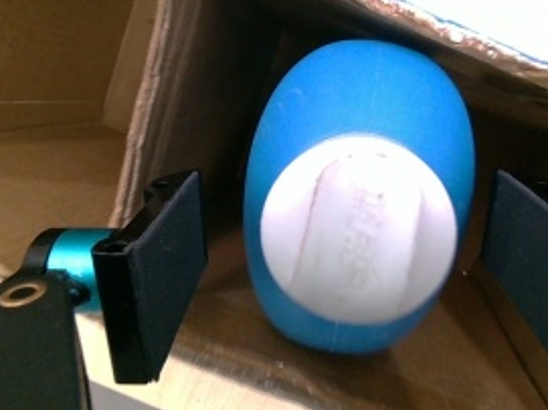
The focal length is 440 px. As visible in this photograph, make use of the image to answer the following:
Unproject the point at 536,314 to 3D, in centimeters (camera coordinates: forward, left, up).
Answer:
(8.2, -5.1, -2.1)

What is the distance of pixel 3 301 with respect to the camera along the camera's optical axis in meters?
0.065

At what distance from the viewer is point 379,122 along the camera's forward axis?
3.24 inches

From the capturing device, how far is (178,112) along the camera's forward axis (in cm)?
12.7

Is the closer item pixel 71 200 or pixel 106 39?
pixel 71 200

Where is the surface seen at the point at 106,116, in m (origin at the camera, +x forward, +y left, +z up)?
(0.282, 0.105, 0.056)

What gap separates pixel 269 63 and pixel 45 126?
0.403ft

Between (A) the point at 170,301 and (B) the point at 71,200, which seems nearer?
(A) the point at 170,301

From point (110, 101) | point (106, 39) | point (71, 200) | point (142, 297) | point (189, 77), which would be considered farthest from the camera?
point (110, 101)

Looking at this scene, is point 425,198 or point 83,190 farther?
point 83,190

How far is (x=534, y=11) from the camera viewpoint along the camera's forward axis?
0.223 metres

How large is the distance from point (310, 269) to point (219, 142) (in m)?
0.113

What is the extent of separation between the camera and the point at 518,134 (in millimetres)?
232

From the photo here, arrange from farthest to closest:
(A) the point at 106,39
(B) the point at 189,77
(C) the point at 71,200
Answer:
(A) the point at 106,39 → (C) the point at 71,200 → (B) the point at 189,77

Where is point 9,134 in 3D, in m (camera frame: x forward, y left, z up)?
(0.206, 0.119, 0.032)

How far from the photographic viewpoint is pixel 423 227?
0.283 feet

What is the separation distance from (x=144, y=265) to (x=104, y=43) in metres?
0.220

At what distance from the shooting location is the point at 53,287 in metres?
0.067

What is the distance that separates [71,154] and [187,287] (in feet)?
0.492

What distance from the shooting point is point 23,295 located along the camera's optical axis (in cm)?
6.8

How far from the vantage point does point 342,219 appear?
82 millimetres

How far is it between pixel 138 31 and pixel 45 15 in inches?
2.70
